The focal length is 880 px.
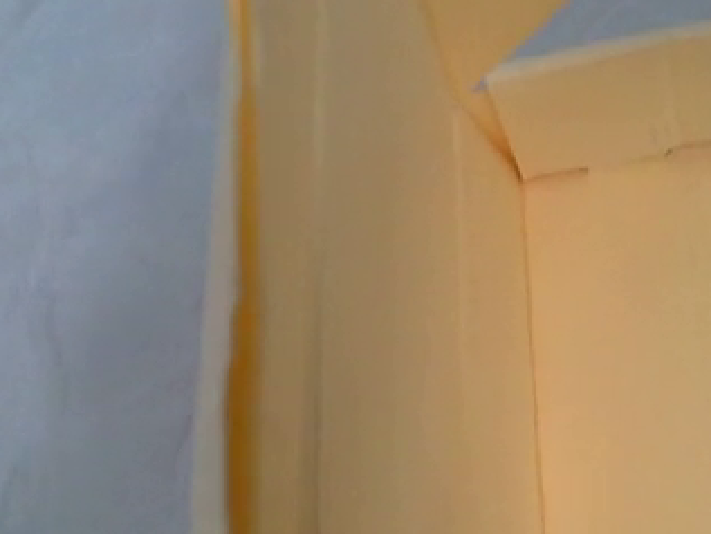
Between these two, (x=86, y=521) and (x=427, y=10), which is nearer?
(x=427, y=10)

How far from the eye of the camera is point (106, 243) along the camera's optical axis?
28.0cm

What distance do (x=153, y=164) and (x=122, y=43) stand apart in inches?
2.12

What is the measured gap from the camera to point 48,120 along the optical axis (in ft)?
1.016

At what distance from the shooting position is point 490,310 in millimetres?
186

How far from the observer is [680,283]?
0.688 feet

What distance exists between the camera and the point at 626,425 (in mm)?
202

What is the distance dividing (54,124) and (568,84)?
0.616 ft

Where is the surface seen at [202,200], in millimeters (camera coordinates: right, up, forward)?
(-47, 20, 272)

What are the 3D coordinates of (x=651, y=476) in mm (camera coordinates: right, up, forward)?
(66, -47, 196)

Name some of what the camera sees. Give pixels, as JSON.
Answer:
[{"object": "upright lid panel", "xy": [292, 243]}]

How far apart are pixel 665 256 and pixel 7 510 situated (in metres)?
0.199

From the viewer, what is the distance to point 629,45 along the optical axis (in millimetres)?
189

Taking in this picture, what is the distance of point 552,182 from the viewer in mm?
231

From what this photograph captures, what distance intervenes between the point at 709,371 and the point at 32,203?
219 mm

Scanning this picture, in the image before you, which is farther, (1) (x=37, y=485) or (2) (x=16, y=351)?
(2) (x=16, y=351)

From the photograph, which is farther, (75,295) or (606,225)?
(75,295)

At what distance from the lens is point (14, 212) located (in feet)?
0.984
